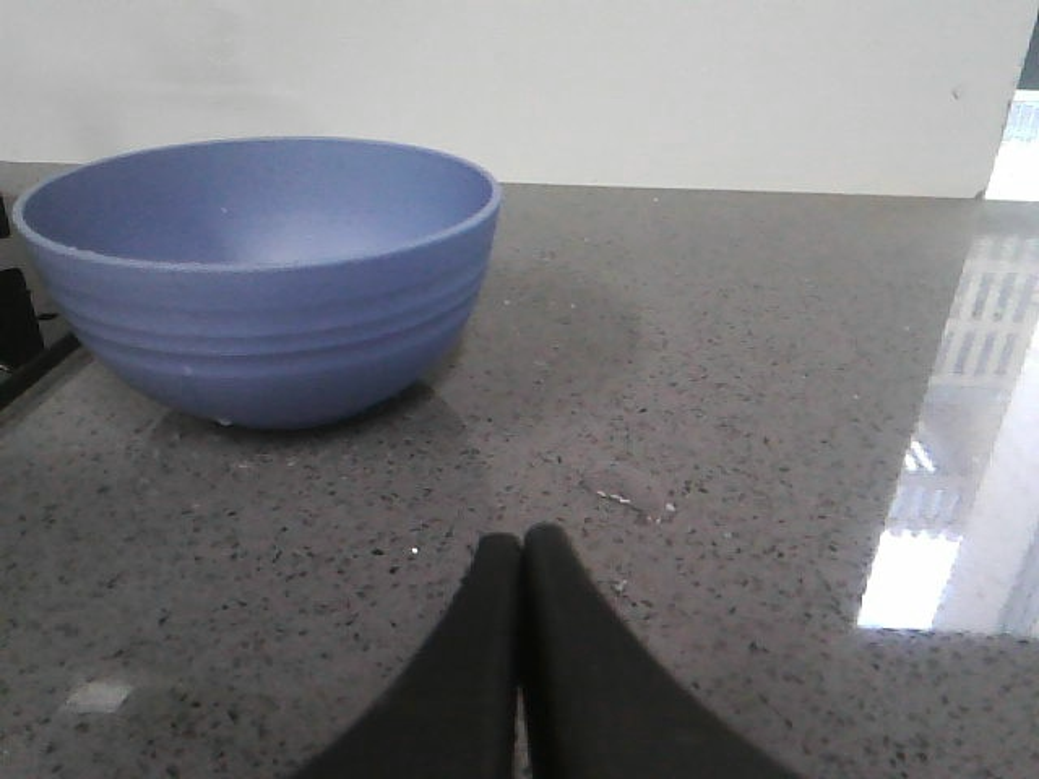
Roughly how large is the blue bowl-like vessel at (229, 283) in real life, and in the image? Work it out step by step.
Real span ~ 12.0 cm
Edge pixels: (46, 283), (479, 283)
Apparent span = 479 - 46 = 433 px
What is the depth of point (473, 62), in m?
0.527
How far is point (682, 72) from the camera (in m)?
0.532
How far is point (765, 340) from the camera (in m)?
0.342
